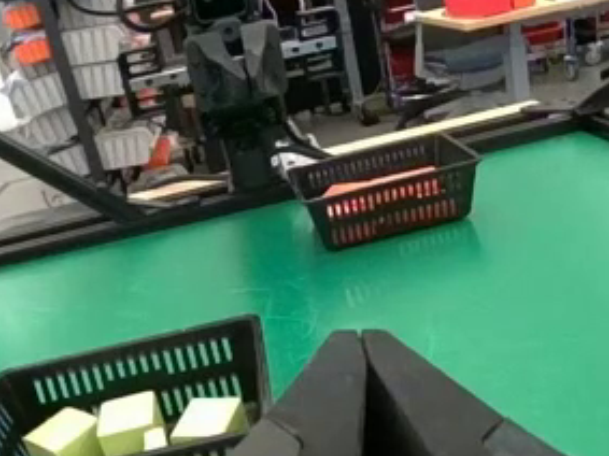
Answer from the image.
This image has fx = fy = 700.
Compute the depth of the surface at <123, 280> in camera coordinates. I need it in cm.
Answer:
The surface at <123, 280> sits about 62.7 cm away.
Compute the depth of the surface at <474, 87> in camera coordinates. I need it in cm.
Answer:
The surface at <474, 87> sits about 326.3 cm away.
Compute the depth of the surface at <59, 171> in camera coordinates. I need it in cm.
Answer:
The surface at <59, 171> sits about 70.3 cm away.
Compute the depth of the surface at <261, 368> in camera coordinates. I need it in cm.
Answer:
The surface at <261, 368> sits about 33.2 cm away.
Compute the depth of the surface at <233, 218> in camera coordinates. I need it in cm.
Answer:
The surface at <233, 218> sits about 72.7 cm away.
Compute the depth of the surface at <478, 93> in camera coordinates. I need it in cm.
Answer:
The surface at <478, 93> sits about 326.2 cm away.
